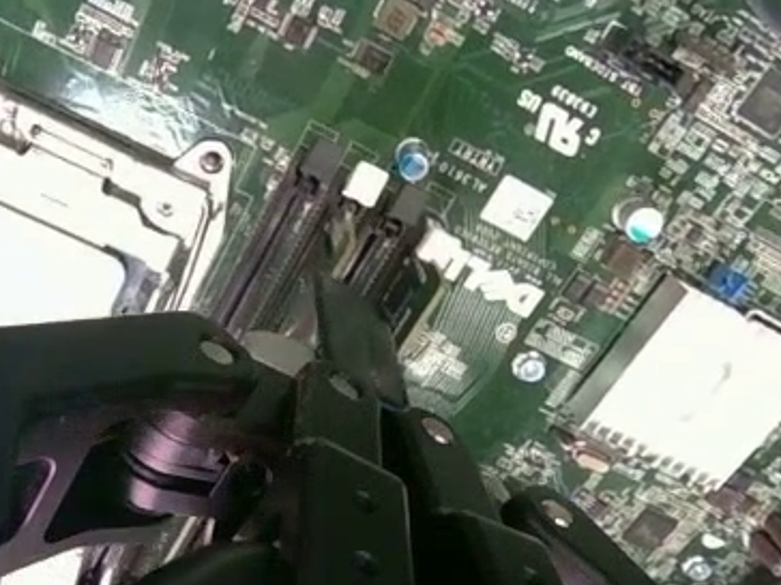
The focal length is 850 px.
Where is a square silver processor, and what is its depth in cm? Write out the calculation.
Pixel: (698, 380)
Edges: (642, 456), (752, 315)
Apparent span = sqrt((752 - 642)**2 + (456 - 315)**2) = 179 px
Real span ~ 4.3 cm
Depth = focal length * real span / apparent span = 850 * 4.3 / 179 = 20.4 cm
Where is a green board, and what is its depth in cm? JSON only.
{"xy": [359, 5], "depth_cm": 17.3}
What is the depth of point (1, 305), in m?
0.197
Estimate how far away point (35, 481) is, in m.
0.099
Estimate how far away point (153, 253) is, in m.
0.193
